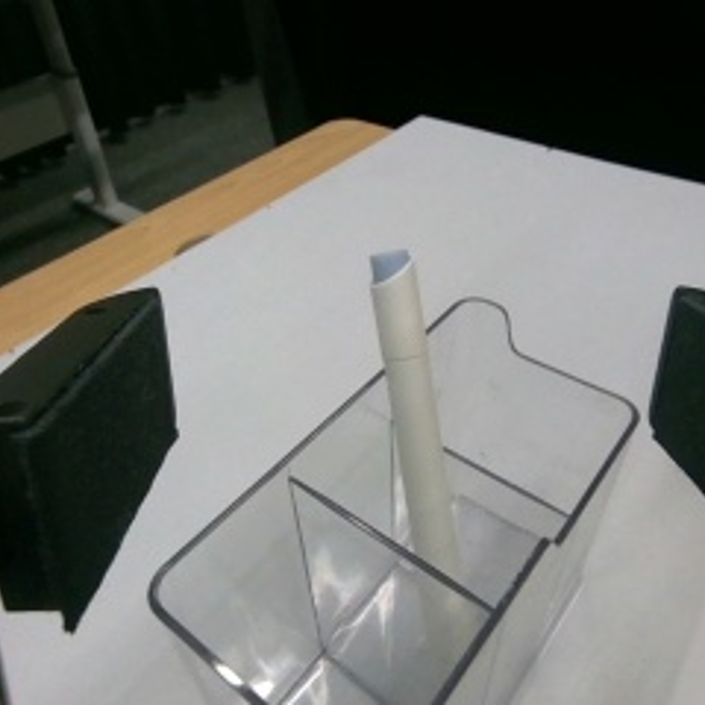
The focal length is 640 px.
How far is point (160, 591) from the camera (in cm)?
13.2
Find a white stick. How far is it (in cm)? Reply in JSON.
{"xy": [412, 427], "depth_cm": 18.0}
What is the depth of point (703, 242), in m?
0.405
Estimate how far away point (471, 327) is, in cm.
20.2
